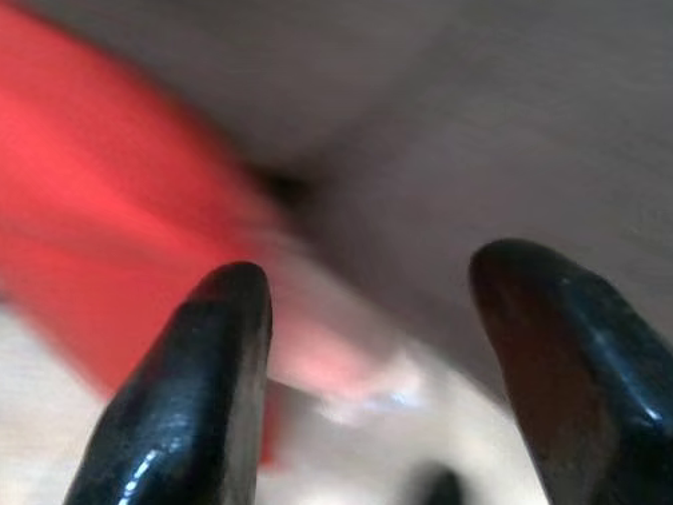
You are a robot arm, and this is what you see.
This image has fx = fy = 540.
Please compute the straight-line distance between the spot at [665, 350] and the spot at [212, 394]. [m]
Roughly 0.052m.

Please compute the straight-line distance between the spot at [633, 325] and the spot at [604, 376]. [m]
Roughly 0.009m.

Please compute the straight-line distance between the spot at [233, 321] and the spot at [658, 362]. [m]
Roughly 0.050m.

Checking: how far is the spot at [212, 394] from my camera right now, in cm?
6.0cm or so.

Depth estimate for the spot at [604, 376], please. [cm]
6.2cm, roughly.

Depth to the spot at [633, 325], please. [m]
I'd estimate 0.066m.

